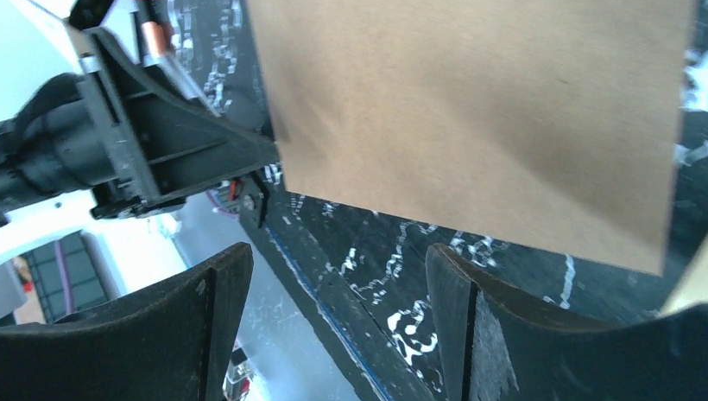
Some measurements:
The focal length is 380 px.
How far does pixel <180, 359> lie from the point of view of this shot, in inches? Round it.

3 inches

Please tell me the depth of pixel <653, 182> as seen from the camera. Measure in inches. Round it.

6 inches

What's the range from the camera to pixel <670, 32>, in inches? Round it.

5 inches

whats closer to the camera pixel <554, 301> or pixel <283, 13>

pixel <554, 301>

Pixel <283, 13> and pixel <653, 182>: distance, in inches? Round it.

11 inches

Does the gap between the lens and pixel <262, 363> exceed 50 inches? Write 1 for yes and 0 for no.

0

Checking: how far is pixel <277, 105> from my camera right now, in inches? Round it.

14 inches

